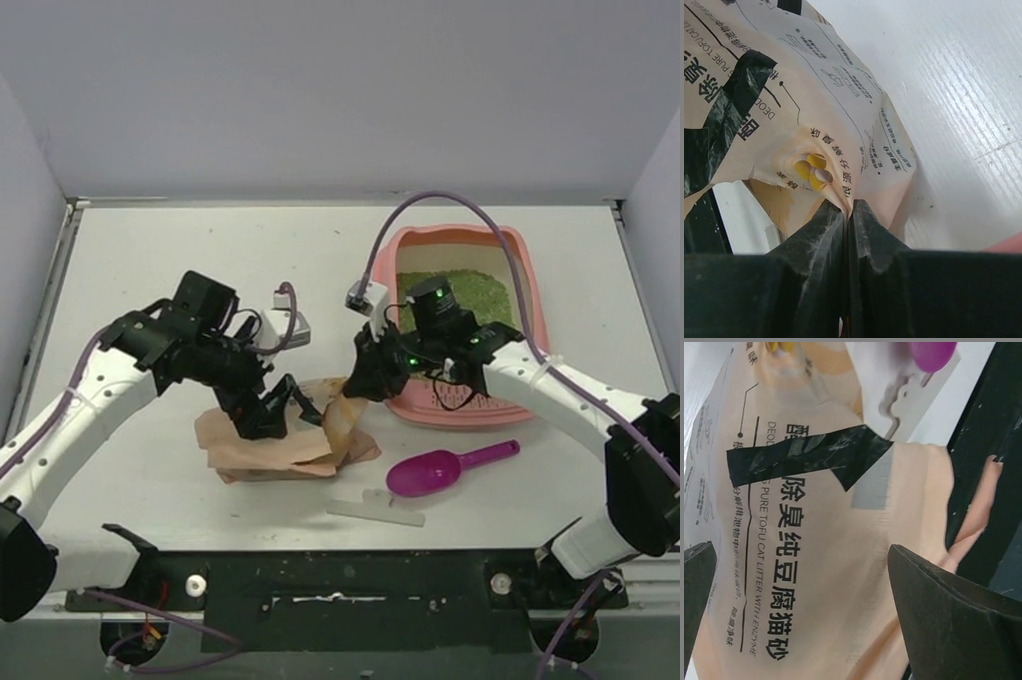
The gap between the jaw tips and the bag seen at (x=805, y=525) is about 12mm.
